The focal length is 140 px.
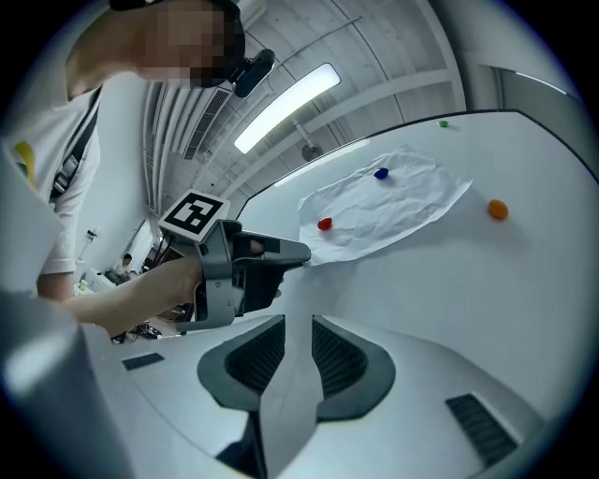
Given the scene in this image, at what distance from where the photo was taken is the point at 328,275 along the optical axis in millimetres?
210

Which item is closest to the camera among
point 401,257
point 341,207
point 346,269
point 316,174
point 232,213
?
point 401,257

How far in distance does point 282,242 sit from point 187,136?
2.23 meters

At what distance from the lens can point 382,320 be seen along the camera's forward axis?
134 mm

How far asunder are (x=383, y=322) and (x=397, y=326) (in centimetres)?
1.6

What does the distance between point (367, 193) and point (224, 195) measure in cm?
274.9

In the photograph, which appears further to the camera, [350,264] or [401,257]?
[350,264]

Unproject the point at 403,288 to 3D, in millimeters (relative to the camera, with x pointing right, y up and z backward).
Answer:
(122, -56, -138)

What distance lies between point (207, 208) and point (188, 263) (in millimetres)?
73

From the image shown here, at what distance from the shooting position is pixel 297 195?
0.42 meters

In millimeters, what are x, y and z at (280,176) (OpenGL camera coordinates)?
(-276, 932, -1942)

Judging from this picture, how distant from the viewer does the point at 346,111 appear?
39.15 inches

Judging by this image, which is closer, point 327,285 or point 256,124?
point 327,285

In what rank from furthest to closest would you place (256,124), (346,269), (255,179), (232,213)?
1. (232,213)
2. (255,179)
3. (256,124)
4. (346,269)

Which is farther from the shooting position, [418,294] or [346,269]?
[346,269]

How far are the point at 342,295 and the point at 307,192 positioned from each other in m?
0.31

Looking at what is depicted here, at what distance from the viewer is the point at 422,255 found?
142 millimetres

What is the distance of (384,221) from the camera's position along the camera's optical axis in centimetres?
19.9

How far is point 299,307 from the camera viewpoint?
207mm

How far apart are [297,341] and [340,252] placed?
0.488 ft

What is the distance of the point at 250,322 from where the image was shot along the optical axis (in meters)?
0.08

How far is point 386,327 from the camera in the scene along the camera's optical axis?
0.416ft

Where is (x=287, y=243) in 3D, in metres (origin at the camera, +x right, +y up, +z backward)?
(-0.016, -0.005, -0.194)
